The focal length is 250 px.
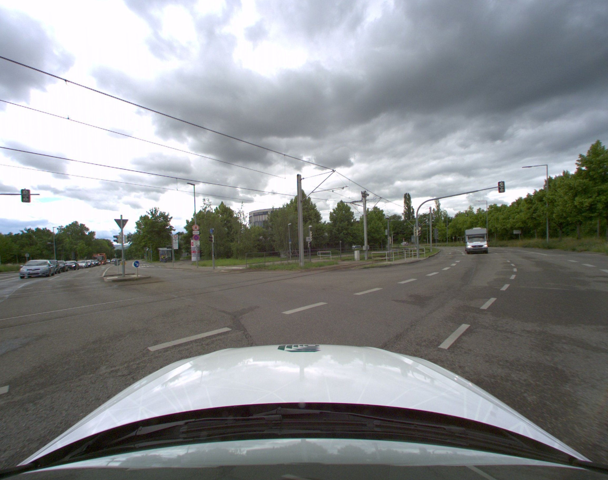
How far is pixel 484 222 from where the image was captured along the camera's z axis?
70.2 meters

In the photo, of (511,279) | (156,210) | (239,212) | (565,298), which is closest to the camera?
(565,298)

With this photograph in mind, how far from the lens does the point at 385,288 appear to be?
916 centimetres

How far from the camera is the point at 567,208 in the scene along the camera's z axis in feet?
93.3

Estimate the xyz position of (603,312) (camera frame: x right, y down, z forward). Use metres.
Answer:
(6.10, 1.46, 5.38)

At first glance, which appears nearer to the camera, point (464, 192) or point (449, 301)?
point (449, 301)

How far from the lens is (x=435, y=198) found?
25752 millimetres

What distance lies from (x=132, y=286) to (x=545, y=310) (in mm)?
15722

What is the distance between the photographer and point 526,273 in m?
11.7

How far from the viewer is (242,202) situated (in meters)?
35.7

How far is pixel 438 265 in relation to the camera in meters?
17.6

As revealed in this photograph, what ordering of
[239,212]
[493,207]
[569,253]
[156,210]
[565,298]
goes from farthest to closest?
[493,207] > [156,210] > [239,212] > [569,253] > [565,298]

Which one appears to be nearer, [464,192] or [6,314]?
[6,314]

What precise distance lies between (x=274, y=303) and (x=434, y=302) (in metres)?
4.31

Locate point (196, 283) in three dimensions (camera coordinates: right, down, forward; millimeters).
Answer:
(-5516, 2206, 12761)

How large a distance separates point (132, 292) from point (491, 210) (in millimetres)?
83320

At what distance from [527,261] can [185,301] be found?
2058 cm

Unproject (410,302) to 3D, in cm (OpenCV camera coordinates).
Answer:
(286, 168, 696)

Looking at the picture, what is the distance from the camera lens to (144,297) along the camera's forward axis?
8959 millimetres

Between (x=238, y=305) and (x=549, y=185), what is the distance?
5139cm

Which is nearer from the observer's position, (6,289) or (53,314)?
(53,314)

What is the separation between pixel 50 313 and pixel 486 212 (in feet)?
303

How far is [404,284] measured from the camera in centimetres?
1001
